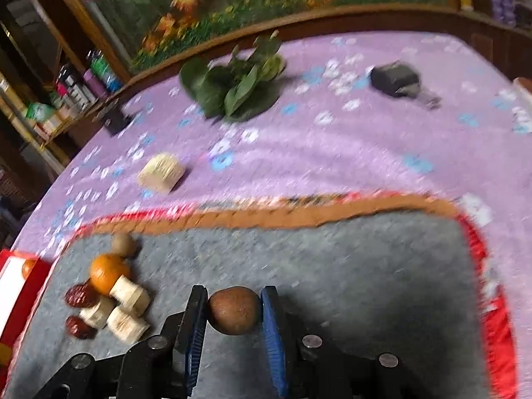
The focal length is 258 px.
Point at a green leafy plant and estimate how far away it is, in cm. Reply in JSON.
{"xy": [238, 86], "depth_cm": 27.4}
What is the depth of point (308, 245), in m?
0.145
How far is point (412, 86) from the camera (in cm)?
19.0
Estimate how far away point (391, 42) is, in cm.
28.7
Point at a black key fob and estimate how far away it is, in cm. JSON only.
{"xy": [395, 79], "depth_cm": 19.1}
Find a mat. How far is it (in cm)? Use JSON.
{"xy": [351, 266], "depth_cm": 12.6}
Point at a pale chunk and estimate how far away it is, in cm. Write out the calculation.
Position in the image: (162, 172)
Endpoints: (151, 190), (175, 155)
Size in the image = sqrt((175 - 151)**2 + (190 - 155)**2) = 42 px
Physical size ~ 4.2 cm
Depth = focal length * physical size / size in the image = 258 * 4.2 / 42 = 25.8 cm
